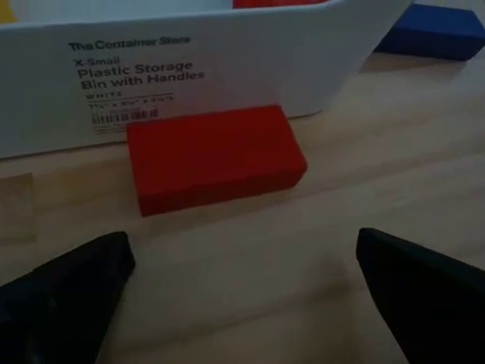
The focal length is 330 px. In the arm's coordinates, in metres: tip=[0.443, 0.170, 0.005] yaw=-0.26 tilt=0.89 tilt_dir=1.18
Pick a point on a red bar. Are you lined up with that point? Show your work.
Red bar: at (213, 157)
Where the gripper would land if lowered vertically: (242, 247)
Error right in the picture ≈ -0.013 m
Error up in the picture ≈ 0.025 m
Picture right, in the arm's axes = (cos(yaw), sin(yaw)) = (cos(-0.26), sin(-0.26)) = (0.966, -0.257)
Picture up, in the arm's axes = (-sin(yaw), cos(yaw)) = (0.257, 0.966)
Move = error right × picture right + error up × picture up = -0.013 × (0.966, -0.257) + 0.025 × (0.257, 0.966) = (-0.006, 0.027) m
Target = tip + move = (0.443, 0.170) + (-0.006, 0.027) = (0.437, 0.197) m
Distance to move = √((-0.006)² + 0.027²) = 0.028 m
Lined up (within 0.02 m)? 0.028 ≥ 0.02, so no
